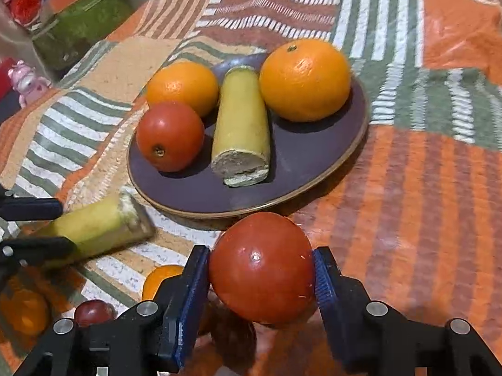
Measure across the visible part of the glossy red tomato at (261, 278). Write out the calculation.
True size ≈ 4.6 cm
Edge pixels: (259, 211), (263, 325)
Size in the image = sqrt((263 - 259)^2 + (325 - 211)^2) = 114 px
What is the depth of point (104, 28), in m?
1.16
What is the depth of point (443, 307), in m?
0.11
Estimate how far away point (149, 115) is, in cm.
18.5
